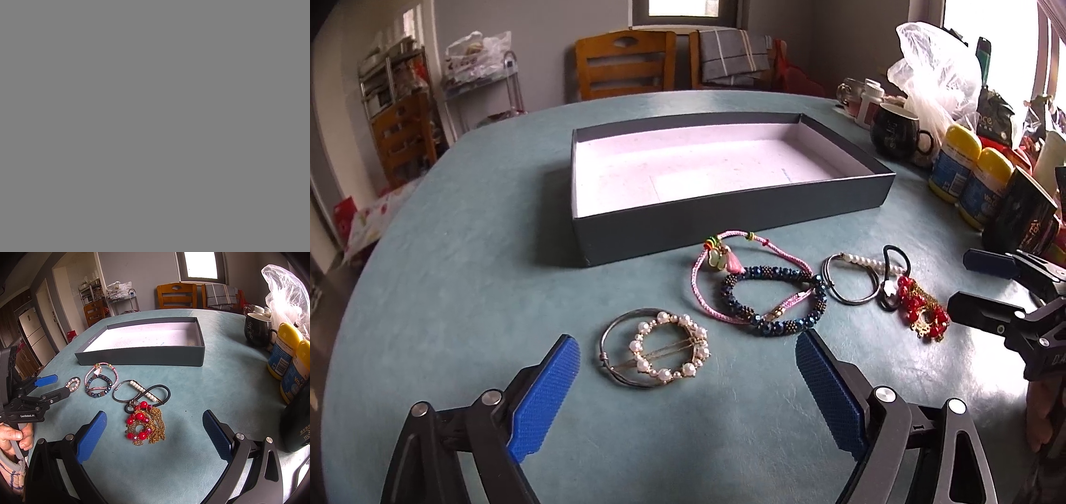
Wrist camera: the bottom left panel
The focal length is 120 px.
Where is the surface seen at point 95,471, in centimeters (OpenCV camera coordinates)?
(-7.2, 11.4, 10.1)

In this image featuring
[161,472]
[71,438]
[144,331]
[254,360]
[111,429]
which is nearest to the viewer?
[71,438]

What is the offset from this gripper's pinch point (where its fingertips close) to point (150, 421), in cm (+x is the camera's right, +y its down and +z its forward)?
(-0.5, 1.6, 1.4)

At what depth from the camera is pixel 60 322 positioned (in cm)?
173.6

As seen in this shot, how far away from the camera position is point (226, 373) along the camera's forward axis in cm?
18.1

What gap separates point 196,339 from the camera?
0.885 feet

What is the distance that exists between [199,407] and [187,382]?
0.048 metres

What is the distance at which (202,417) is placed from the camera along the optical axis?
0.449ft

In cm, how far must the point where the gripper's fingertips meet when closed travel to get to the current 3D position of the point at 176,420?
3.3

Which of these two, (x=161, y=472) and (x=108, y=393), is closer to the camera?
(x=161, y=472)

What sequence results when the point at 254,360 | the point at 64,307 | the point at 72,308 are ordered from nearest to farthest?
the point at 254,360
the point at 64,307
the point at 72,308

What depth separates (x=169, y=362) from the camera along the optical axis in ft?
0.691

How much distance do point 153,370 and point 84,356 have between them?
169 mm

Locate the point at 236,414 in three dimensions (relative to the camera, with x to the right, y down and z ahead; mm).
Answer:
(111, 48, 127)

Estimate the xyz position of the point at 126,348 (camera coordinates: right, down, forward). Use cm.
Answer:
(-4.9, -5.5, 20.7)

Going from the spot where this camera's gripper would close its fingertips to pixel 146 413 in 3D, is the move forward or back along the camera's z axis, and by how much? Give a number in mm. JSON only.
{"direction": "forward", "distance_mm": 24}

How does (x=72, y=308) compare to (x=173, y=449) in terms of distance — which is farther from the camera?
(x=72, y=308)

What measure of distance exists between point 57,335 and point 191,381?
3606mm

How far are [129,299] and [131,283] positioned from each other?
0.810 feet

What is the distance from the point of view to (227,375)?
17.7 centimetres

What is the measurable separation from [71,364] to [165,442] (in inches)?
13.61

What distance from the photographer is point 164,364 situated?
0.717 feet

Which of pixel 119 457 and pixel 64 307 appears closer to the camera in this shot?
pixel 119 457

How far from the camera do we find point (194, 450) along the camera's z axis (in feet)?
0.361

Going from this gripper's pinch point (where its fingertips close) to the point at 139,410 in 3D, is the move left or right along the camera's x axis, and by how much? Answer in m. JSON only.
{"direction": "left", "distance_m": 0.019}

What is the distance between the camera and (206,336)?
0.281 meters

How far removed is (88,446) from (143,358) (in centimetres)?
17.6
